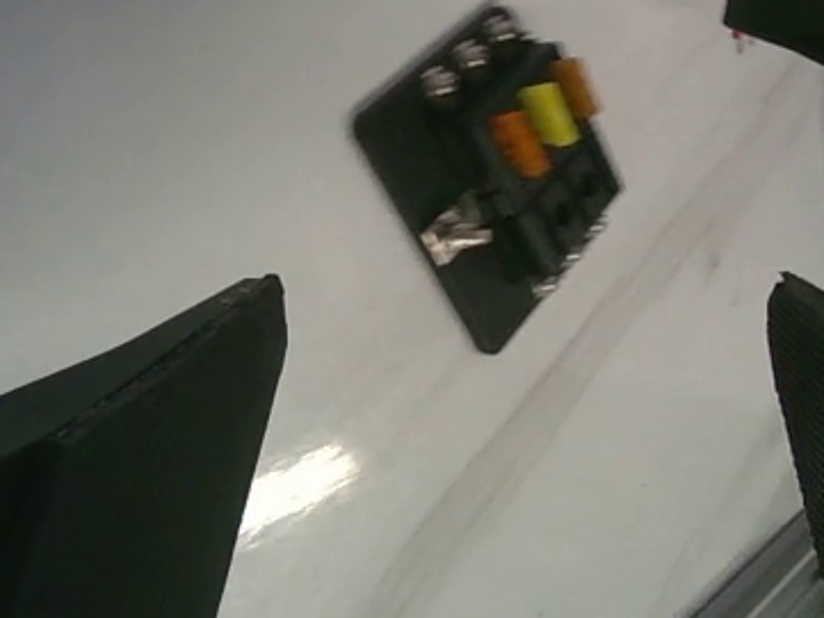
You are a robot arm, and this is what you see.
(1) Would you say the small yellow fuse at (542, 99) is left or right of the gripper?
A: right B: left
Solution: A: right
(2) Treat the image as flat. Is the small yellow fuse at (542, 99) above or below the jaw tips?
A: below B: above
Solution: B: above
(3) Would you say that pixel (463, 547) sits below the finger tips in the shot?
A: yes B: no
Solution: A: yes
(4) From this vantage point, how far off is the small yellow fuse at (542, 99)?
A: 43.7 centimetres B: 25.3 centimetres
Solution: B: 25.3 centimetres
